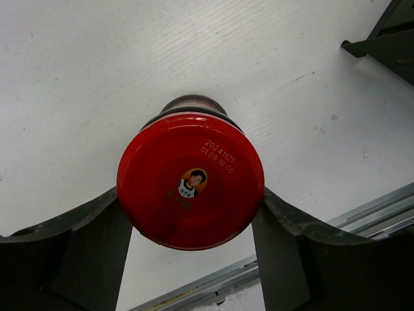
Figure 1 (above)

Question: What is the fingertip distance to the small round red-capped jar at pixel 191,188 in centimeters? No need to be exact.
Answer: 4 centimetres.

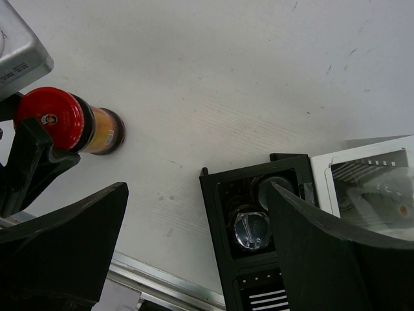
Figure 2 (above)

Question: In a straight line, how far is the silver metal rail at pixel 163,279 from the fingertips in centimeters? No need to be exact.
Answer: 29 centimetres.

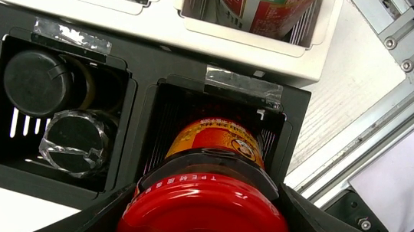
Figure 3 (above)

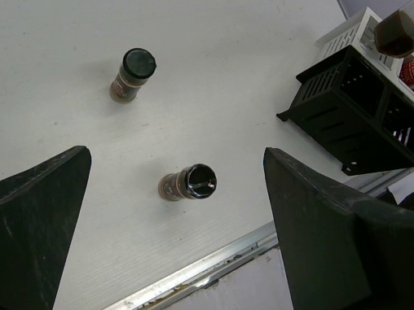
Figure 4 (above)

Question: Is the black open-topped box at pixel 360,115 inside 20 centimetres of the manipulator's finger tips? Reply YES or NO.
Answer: NO.

